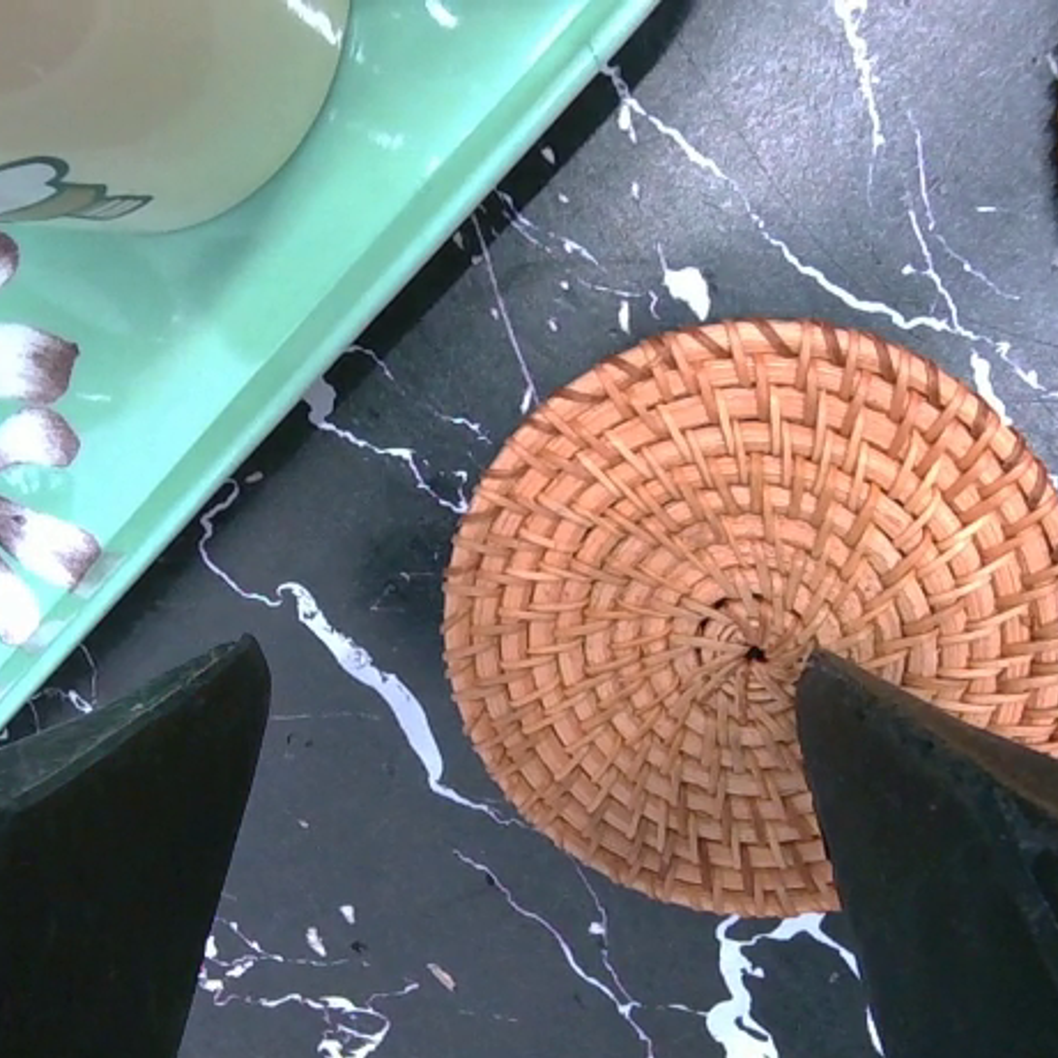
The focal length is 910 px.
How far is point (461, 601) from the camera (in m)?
0.15
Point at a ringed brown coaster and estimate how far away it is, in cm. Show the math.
Pixel: (746, 495)
Edges: (501, 783), (1013, 432)
Size in the image = sqrt((1013 - 501)**2 + (783 - 432)**2) = 621 px
Physical size ~ 9.7 cm
Distance = focal length * physical size / size in the image = 910 * 9.7 / 621 = 14.2 cm
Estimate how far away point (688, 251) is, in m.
0.14
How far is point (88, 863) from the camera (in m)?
0.09
